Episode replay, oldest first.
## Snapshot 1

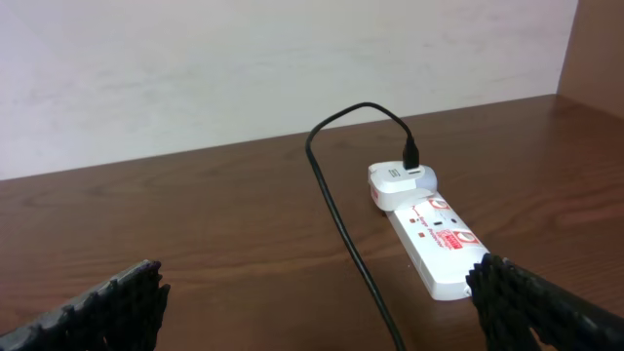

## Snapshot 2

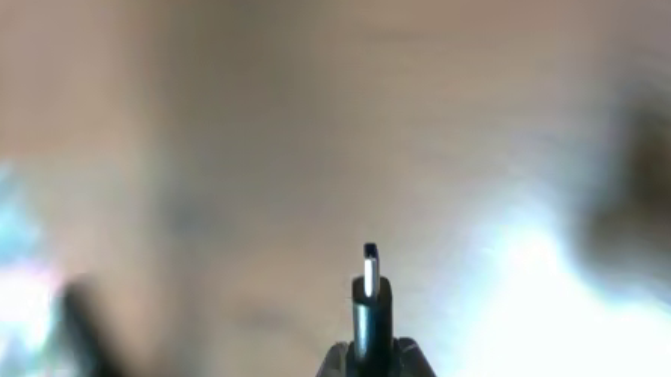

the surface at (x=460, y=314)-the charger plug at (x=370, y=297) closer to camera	the charger plug at (x=370, y=297)
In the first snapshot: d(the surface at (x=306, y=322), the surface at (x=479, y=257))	6 in
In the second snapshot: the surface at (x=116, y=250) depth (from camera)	13 in
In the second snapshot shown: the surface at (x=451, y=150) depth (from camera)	5 in
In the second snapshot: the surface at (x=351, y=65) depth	6 in
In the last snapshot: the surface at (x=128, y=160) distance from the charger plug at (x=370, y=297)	10 in
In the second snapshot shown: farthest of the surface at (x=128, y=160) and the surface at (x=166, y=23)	the surface at (x=128, y=160)
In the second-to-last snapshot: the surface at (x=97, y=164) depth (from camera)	24 in
